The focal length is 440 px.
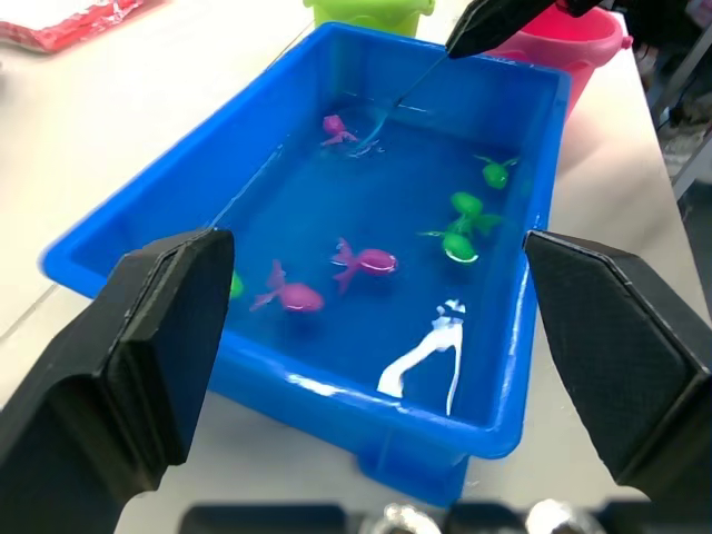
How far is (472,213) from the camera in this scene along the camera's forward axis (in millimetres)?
285

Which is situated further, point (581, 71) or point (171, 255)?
point (581, 71)

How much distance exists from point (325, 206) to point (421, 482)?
18.0 centimetres

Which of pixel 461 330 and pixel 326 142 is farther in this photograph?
pixel 326 142

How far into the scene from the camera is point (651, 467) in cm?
6.3

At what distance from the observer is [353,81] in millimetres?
354

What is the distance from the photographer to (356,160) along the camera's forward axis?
0.34 m

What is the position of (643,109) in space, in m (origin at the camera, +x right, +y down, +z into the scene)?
(0.297, -0.157, 0.443)

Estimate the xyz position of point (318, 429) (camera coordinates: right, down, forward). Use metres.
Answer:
(-0.016, 0.075, 0.196)

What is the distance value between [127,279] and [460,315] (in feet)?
0.65

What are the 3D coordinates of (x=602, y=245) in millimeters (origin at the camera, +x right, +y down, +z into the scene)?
(45, -3, 79)

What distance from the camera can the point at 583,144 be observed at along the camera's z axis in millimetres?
394

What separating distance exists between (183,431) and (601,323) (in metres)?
0.07

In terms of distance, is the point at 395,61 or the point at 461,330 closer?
the point at 461,330

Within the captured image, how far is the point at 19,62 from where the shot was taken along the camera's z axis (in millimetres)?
458

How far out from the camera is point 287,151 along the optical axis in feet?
1.10

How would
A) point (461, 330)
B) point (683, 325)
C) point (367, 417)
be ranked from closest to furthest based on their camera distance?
point (683, 325) → point (367, 417) → point (461, 330)

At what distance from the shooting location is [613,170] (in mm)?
372

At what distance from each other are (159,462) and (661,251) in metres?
0.35

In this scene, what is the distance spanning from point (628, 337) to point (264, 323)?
0.623 feet

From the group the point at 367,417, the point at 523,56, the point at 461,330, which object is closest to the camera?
the point at 367,417

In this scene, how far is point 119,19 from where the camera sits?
51.6 cm

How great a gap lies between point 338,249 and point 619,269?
0.20 meters
